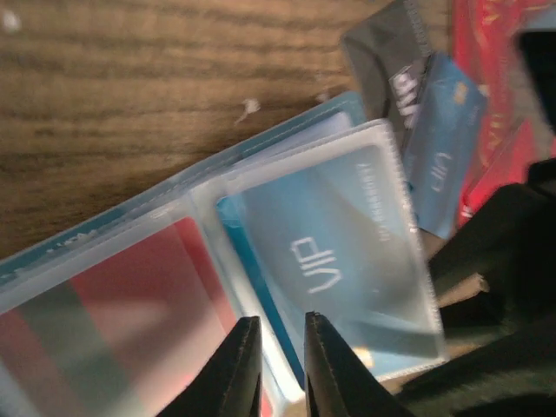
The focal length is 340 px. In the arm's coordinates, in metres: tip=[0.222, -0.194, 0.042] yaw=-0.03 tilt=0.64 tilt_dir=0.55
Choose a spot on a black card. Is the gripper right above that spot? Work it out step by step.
Black card: pixel (387, 48)
Where the gripper would land: (247, 308)
Error right in the image ≈ 0.076 m
Error up in the image ≈ 0.101 m
Image right, in the arm's axes = (cos(yaw), sin(yaw)) = (cos(-0.03), sin(-0.03)) = (1.000, -0.030)
Image up, in the arm's axes = (-sin(yaw), cos(yaw)) = (0.030, 1.000)
Move = error right * image right + error up * image up = 0.076 * (1.000, -0.030) + 0.101 * (0.030, 1.000) = (0.079, 0.099) m
Target = tip + move = (0.222, -0.194) + (0.079, 0.099) = (0.301, -0.095) m
Length of the move = sqrt(0.079^2 + 0.099^2) = 0.127 m
Lined up (within 0.02 m)? 0.127 >= 0.02, so no
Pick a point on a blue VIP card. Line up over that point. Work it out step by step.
Blue VIP card: pixel (445, 136)
Where the gripper would land: (247, 308)
Error right in the image ≈ 0.122 m
Error up in the image ≈ 0.064 m
Image right, in the arm's axes = (cos(yaw), sin(yaw)) = (cos(-0.03), sin(-0.03)) = (1.000, -0.030)
Image up, in the arm's axes = (-sin(yaw), cos(yaw)) = (0.030, 1.000)
Move = error right * image right + error up * image up = 0.122 * (1.000, -0.030) + 0.064 * (0.030, 1.000) = (0.124, 0.060) m
Target = tip + move = (0.222, -0.194) + (0.124, 0.060) = (0.346, -0.134) m
Length of the move = sqrt(0.124^2 + 0.060^2) = 0.138 m
Lined up before the move (within 0.02 m)? 0.138 >= 0.02, so no
